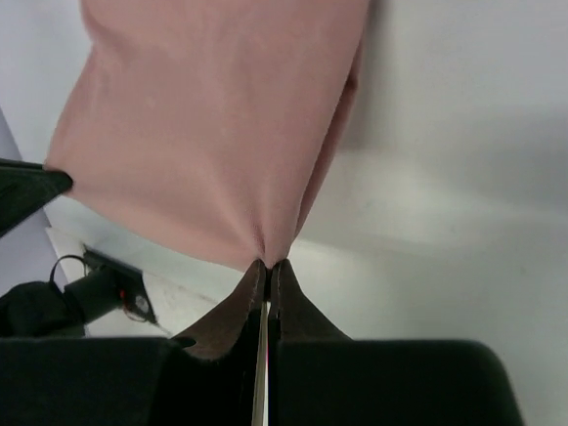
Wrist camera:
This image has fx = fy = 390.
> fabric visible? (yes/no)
Yes.
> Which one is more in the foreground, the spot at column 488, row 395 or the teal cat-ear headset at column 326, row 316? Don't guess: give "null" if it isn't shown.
null
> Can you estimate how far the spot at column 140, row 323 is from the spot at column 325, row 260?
40 cm.
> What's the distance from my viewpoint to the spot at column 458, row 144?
16 cm.
